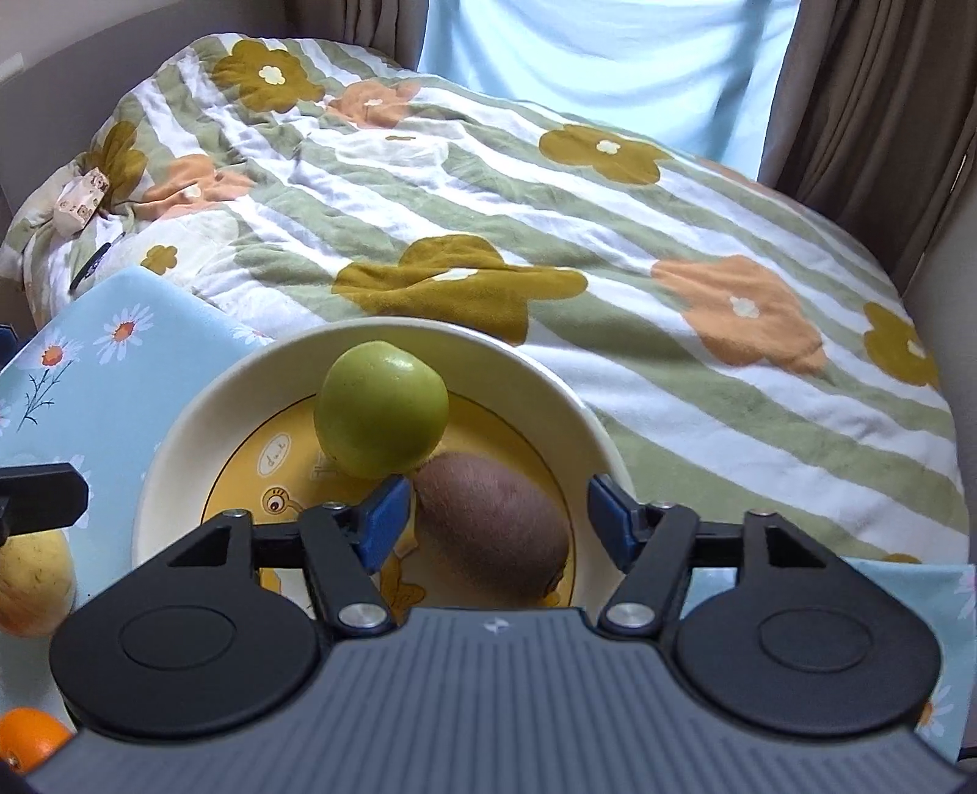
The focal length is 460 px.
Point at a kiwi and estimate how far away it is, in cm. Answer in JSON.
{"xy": [483, 517], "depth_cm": 15.4}
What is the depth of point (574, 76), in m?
1.162
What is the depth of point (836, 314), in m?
0.628
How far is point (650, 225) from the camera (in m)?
0.711
